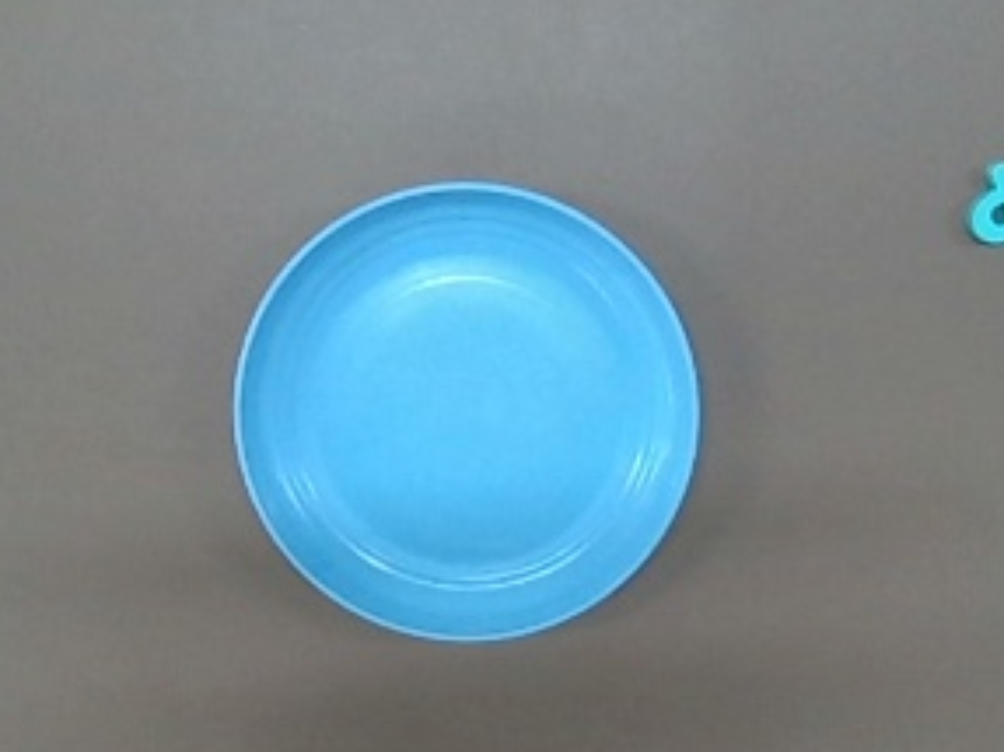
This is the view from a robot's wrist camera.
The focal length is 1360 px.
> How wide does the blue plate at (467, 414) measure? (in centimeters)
around 20.0 centimeters
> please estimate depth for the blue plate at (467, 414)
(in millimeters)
around 598 millimeters
